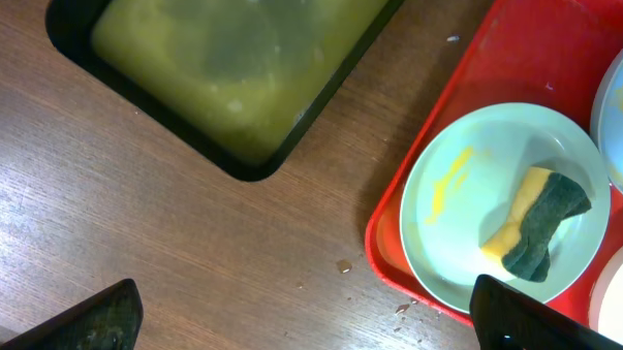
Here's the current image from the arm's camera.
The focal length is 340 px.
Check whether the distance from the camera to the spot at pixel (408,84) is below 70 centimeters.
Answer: yes
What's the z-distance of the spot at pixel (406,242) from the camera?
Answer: It's about 28.7 centimeters away.
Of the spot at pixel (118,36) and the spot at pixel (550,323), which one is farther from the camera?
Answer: The spot at pixel (118,36) is more distant.
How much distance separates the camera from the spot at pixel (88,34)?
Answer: The depth is 25.6 centimeters.
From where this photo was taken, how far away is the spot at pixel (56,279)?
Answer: I'd say 28.4 centimeters.
